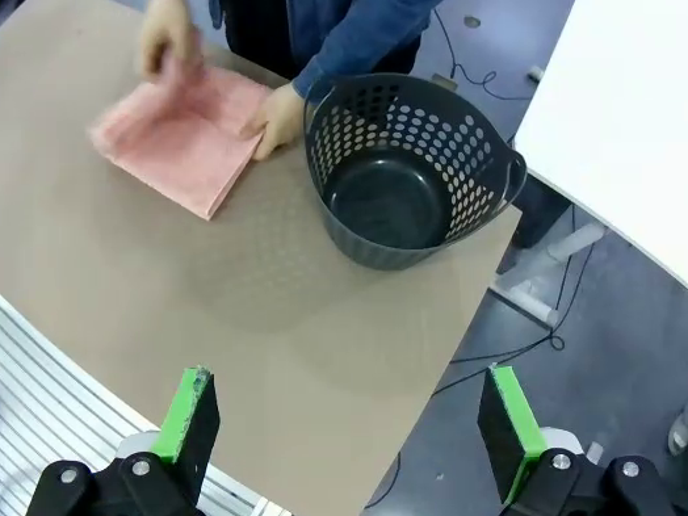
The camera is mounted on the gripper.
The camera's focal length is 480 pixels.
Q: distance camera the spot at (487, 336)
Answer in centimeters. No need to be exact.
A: Close to 166 centimeters.
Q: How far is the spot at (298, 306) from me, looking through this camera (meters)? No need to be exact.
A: 0.70 meters or so.
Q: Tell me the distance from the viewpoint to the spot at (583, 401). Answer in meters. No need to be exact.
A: Depth: 1.59 meters.
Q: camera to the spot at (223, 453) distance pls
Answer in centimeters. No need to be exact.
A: Around 64 centimeters.
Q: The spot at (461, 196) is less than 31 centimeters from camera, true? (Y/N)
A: N
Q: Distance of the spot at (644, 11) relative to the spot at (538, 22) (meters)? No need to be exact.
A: Roughly 1.19 meters.
